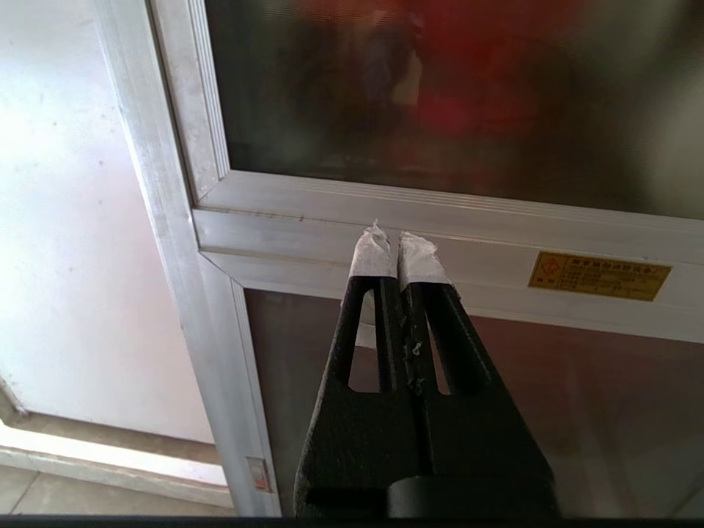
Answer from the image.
[INFO] true distance the spot at 103,172 to the small orange label at 599,276 (centimeters): 60
[INFO] depth difference (the spot at 702,457 farther than the small orange label at 599,276) (centimeters): 10
[INFO] nearer to lens (the spot at 496,166 / the spot at 39,412): spot at 496,166
[INFO] the spot at 477,258 distance to camera (centimeters): 36
[INFO] depth to the spot at 208,320 (centimeters): 45
[INFO] distance from camera to the spot at 237,342 (centimeters): 46
